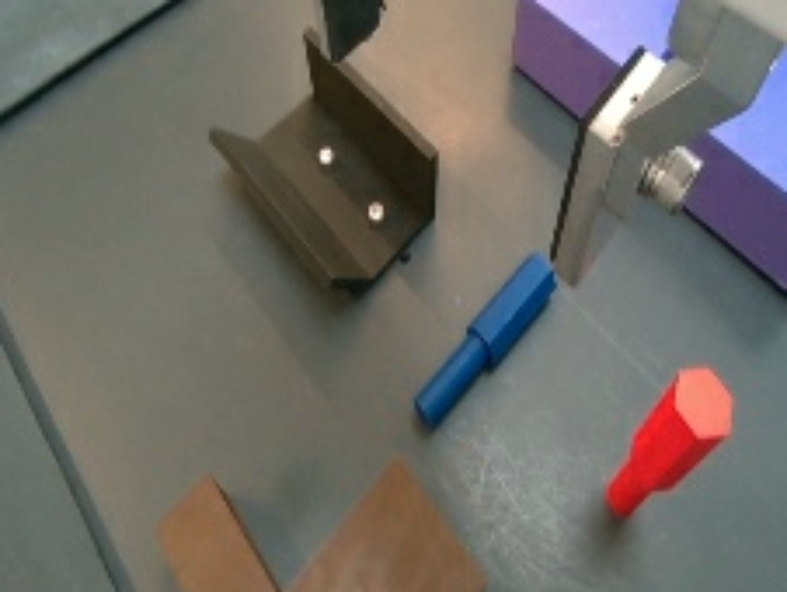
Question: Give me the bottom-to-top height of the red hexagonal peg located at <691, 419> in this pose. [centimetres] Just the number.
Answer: 10.0

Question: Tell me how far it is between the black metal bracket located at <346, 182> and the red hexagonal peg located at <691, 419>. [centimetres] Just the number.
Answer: 23.7

